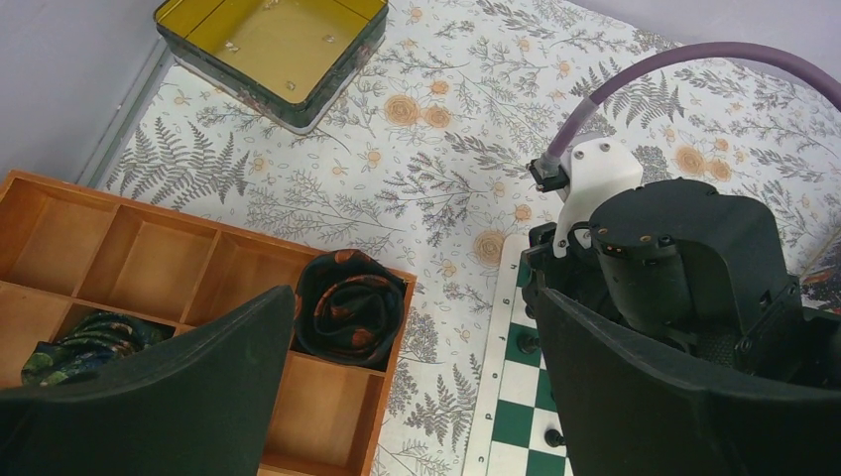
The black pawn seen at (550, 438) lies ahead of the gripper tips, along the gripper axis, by 33 mm.
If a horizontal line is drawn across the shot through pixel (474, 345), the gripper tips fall above it.
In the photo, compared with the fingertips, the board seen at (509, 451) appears lower.
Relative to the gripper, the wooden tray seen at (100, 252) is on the left.
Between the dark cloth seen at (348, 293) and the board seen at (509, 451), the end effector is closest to the dark cloth.
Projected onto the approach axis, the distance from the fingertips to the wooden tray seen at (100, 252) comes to 132 mm.
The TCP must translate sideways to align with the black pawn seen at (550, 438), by 123 mm right.
